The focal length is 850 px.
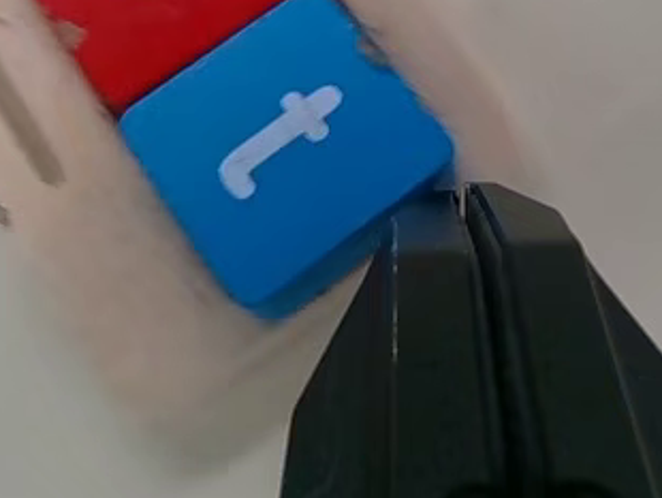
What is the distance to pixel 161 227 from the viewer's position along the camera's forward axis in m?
0.112

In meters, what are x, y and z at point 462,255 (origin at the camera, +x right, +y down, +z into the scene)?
(0.012, 0.001, 0.074)

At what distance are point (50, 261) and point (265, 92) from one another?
36 mm

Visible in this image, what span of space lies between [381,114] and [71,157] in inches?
1.68

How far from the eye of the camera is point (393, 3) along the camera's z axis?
0.403ft

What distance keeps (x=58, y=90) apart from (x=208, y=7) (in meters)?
0.024

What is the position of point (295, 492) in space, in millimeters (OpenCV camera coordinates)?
(-2, 18, 66)

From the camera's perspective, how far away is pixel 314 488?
64 mm

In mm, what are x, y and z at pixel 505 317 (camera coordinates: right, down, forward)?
(14, 5, 69)

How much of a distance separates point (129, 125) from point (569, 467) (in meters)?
0.073

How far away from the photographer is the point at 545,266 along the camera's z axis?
0.073m

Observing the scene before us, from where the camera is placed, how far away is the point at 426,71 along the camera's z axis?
0.120m

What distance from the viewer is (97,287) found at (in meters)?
0.113

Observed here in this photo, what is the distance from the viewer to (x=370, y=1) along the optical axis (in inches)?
4.82

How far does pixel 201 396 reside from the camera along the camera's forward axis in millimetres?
109

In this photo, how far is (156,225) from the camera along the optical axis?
113mm

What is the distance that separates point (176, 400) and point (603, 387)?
0.061m
